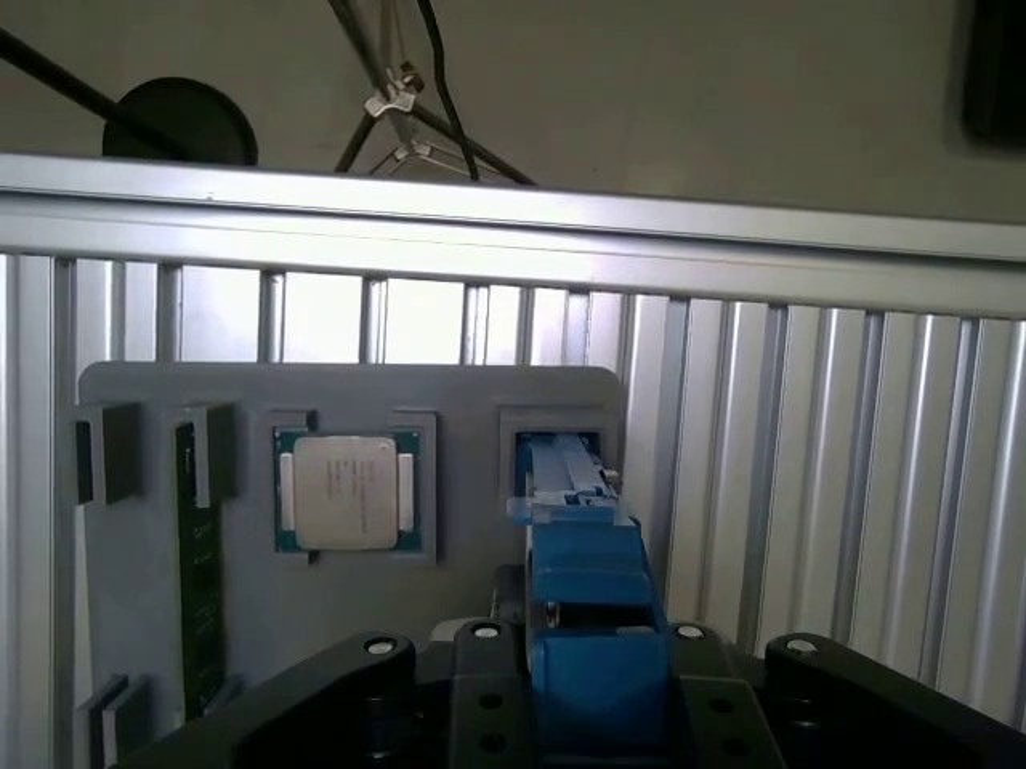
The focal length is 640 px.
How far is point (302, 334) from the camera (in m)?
0.243
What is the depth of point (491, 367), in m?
0.241
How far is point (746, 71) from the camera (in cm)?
104.5
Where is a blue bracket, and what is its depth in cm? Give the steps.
Position in the image: (597, 620)
Edges: (528, 599), (651, 582)
Apparent span = √((651 − 528)² + (599 − 582)²) = 124 px
Physical span ≈ 2.2 cm
Distance = focal length × physical span ÷ apparent span = 640 × 2.2 ÷ 124 = 11.4 cm
